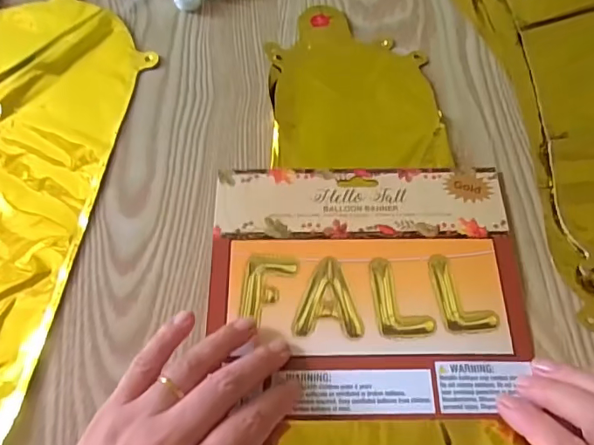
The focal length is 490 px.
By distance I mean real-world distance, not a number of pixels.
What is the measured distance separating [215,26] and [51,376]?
294 millimetres

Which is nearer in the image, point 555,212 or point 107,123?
point 555,212

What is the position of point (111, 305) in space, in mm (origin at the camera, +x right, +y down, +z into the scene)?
(-113, 51, 302)

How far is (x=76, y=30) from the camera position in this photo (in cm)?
40.9

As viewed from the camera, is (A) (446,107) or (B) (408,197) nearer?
(B) (408,197)

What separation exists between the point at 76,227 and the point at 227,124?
128mm

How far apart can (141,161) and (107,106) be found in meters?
0.057

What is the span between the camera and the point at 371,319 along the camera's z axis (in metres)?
0.293

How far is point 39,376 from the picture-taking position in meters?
0.282

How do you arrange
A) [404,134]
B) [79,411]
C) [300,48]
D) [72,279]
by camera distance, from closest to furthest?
1. [79,411]
2. [72,279]
3. [404,134]
4. [300,48]

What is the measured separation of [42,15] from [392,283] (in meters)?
0.364

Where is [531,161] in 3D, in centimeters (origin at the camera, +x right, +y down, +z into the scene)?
(16.6, -4.3, 35.0)

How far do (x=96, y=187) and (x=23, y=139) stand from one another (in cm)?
6.6

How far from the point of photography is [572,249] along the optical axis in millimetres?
317

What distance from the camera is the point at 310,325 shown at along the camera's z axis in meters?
0.292

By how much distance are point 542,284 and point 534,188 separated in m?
0.071

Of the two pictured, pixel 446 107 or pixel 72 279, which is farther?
pixel 446 107

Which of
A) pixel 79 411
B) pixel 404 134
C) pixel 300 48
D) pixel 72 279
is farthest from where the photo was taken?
pixel 300 48

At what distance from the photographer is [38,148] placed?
34.5 cm

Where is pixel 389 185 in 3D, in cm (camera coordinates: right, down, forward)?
(6.3, -2.5, 33.8)

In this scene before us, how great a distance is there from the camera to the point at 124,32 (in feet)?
1.346

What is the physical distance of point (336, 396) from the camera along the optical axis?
27.4 centimetres

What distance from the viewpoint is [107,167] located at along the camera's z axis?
34.7cm
